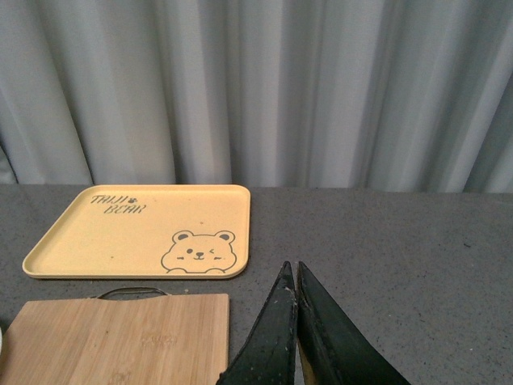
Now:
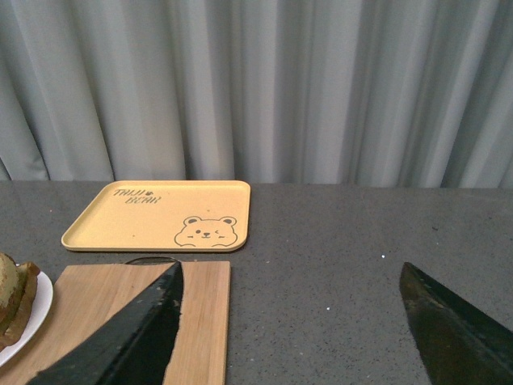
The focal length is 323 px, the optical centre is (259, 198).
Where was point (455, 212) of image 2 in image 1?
[486, 223]
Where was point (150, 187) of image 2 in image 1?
[134, 192]
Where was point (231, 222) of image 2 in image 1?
[229, 238]
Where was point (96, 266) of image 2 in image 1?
[63, 301]
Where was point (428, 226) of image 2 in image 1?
[458, 241]
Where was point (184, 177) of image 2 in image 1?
[174, 179]
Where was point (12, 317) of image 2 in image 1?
out of view
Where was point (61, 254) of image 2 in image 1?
[23, 282]
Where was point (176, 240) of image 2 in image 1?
[163, 263]
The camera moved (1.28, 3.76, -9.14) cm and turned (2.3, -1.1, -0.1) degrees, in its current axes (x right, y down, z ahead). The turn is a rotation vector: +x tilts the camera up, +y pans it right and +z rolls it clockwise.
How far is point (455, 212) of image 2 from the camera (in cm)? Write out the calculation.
Same point in image 1: (486, 223)
Lens distortion: small
With the camera's turn undone = (486, 223) rotated by (-2.3, 1.1, 0.1) degrees = (496, 237)
Disparity in x = 496 - 455 = 41 px
Pixels from centre = 496 - 259 = 237 px
Depth = (focal length × move right - pixels from centre × move ahead) / disparity = (323 × 1.28 - 237 × (-9.14)) / 41 = (413.44 - (-2166.18)) / 41 = 2579.62 / 41 = 62.9 cm
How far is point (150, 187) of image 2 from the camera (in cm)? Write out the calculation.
Same point in image 1: (134, 192)
Lens distortion: small
With the camera's turn undone = (134, 192) rotated by (-2.3, 1.1, 0.1) degrees = (141, 205)
Disparity in y = 205 - 187 = 18 px
Pixels from centre = 205 - 198 = 7 px
Depth = (focal length × move down - pixels from centre × move ahead) / disparity = (323 × 3.76 - 7 × (-9.14)) / 18 = (1214.48 - (-63.98)) / 18 = 1278.46 / 18 = 71.0 cm
